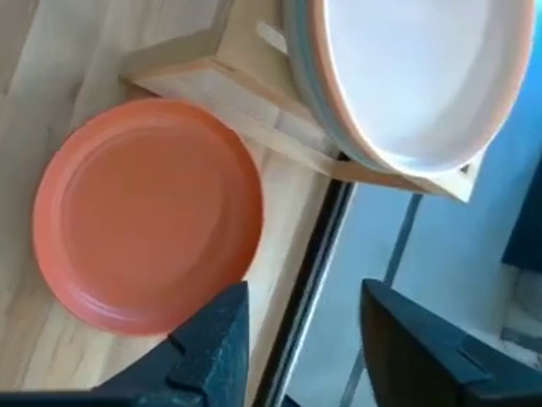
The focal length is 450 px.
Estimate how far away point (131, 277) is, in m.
0.380
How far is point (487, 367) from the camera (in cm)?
6.4
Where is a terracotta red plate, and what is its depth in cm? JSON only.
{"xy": [149, 216], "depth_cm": 38.1}
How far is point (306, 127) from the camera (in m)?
0.469
